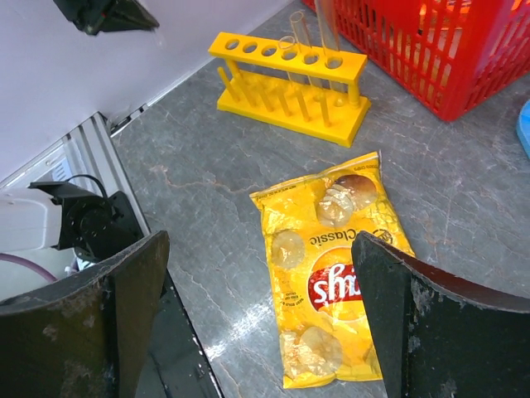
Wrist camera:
<question>Sliding the red basket at (453, 51) straight sideways out of the frame, which way is the longer trip, right or left?
[A] left [B] right</question>
<answer>A</answer>
<question>To centre the blue lid in the photo, should the camera be panned left or right?
[A] left [B] right</question>
<answer>B</answer>
<question>Of the two sideways gaps around the blue lid, is the gap to the left border the larger one?
[A] yes [B] no</question>
<answer>A</answer>
